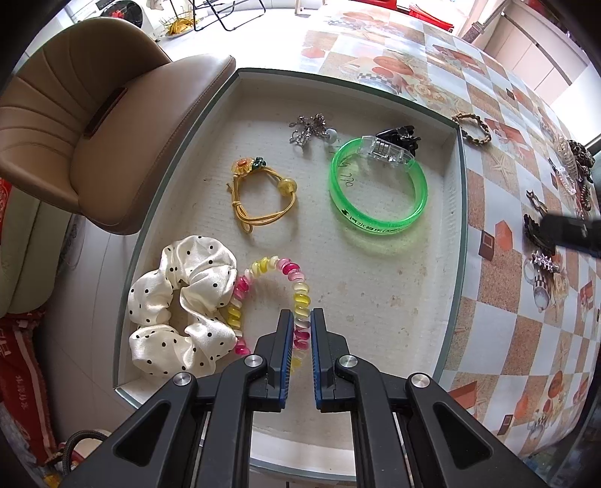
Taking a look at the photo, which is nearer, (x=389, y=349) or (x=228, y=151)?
(x=389, y=349)

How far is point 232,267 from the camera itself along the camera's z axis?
5.65 inches

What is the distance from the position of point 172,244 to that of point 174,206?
30 millimetres

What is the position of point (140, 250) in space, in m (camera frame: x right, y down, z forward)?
(-0.111, -0.004, 0.130)

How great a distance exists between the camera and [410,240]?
16.2 cm

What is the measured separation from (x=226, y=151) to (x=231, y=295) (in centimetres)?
12.1

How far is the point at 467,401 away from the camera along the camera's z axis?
14.1cm

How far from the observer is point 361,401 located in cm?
5.8

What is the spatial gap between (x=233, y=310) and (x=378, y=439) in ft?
0.387

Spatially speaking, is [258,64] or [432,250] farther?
[258,64]

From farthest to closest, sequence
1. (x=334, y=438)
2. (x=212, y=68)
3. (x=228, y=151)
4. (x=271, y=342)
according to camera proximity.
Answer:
(x=212, y=68) → (x=228, y=151) → (x=334, y=438) → (x=271, y=342)

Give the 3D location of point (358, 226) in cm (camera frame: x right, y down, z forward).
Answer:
(3.9, -2.1, 16.0)

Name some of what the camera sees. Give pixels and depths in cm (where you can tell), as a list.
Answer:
- polka-dot scrunchie (180, 304): 13.6 cm
- yellow hair tie (263, 195)
- grey tray (456, 225): 14.2 cm
- silver charm (310, 127): 17.5 cm
- brown chair (94, 124)
- green bangle (377, 193)

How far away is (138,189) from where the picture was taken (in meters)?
0.319

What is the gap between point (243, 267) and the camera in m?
0.157

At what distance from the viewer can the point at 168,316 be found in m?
0.131

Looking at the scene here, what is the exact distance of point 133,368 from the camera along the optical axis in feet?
0.421

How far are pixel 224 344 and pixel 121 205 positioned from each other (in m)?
0.357
